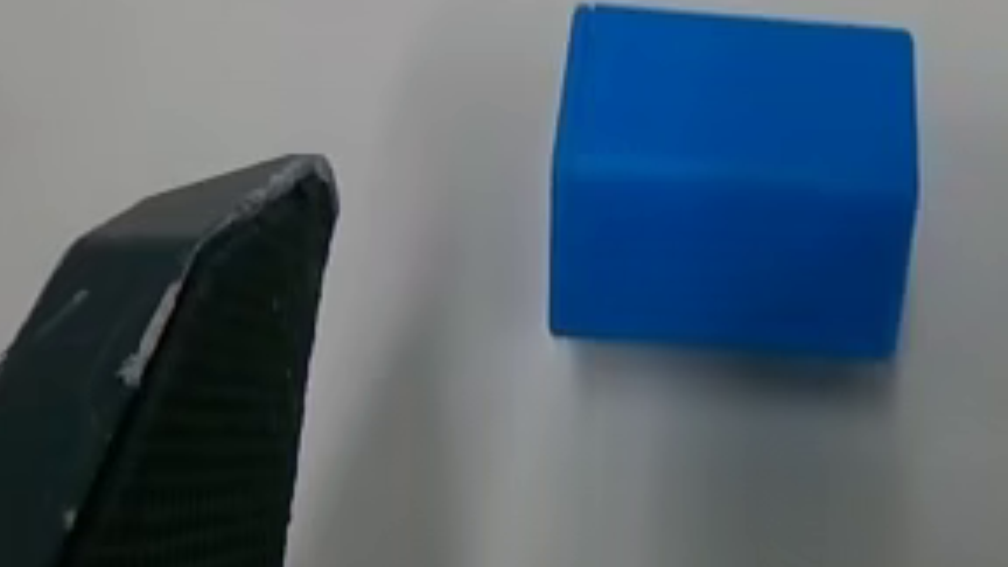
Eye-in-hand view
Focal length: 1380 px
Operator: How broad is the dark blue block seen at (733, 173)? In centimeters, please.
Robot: approx. 3 cm
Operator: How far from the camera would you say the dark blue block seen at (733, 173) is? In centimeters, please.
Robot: approx. 11 cm
